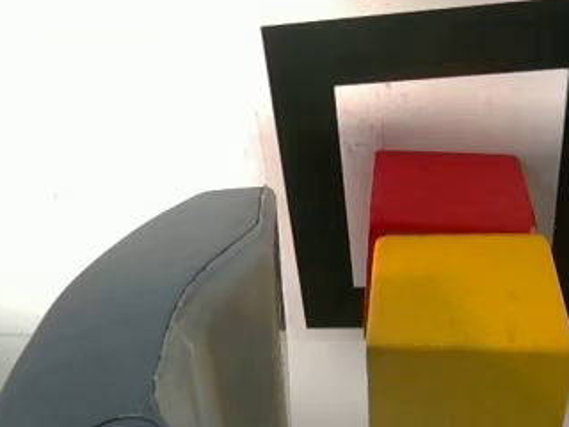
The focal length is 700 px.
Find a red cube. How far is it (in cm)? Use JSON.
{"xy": [424, 191], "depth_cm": 18.1}
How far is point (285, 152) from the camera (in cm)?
20.7
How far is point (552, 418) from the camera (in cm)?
14.4
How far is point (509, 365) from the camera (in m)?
0.138
